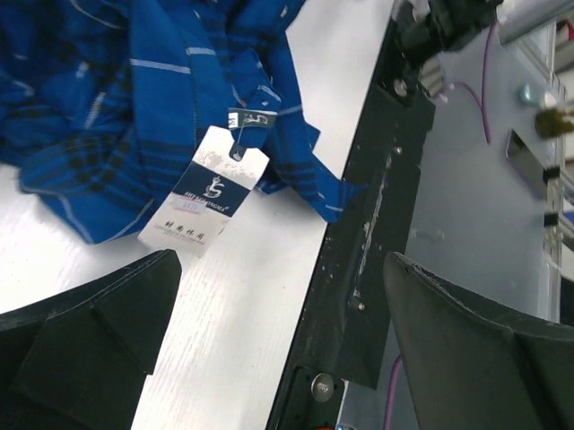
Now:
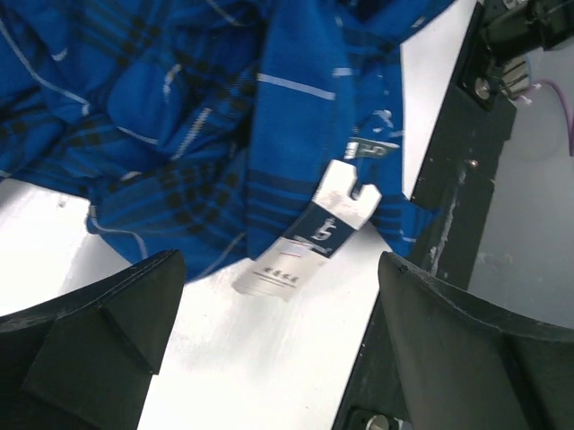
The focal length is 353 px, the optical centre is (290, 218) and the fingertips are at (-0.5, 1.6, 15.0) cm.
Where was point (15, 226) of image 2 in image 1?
out of view
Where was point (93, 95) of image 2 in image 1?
[37, 81]
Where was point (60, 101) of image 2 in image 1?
[9, 88]
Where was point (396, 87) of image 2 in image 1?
[288, 70]
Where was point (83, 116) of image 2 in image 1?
[25, 97]
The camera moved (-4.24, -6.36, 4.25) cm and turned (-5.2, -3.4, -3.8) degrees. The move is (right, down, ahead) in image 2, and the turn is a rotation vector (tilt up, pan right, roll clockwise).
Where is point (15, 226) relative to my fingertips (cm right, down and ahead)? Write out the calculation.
Same point in image 1: out of view, so can't triangulate
Depth ≈ 23.5 cm
Right of the camera ≈ -18.6 cm
Down from the camera ≈ 0.5 cm
From the fingertips = (right, down, depth) - fingertips = (-18.6, 0.5, 23.5) - (-0.5, 1.6, 15.0) = (-18.1, -1.1, 8.5) cm
Between the fingers? no
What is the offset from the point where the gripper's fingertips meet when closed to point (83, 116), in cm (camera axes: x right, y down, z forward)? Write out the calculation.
Same point in image 1: (25, 97)
Lens distortion: small
With the camera's turn undone = (25, 97) rotated by (5.2, 3.4, 3.8) degrees = (57, 49)
Parallax in y = 49 - 116 = -67 px
Pixels from centre = 49 - 218 = -169 px
Depth = (focal length × move down - pixels from centre × move ahead) / parallax = (353 × (-6.36) - (-169) × 4.25) / (-67) = (-2245.08 - (-718.25)) / (-67) = -1526.83 / (-67) = 22.8 cm
Right of the camera ≈ -13.6 cm
Down from the camera ≈ -6.7 cm
From the fingertips = (right, down, depth) - fingertips = (-13.6, -6.7, 22.8) - (-0.5, 1.6, 15.0) = (-13.1, -8.3, 7.8) cm
Between the fingers? no
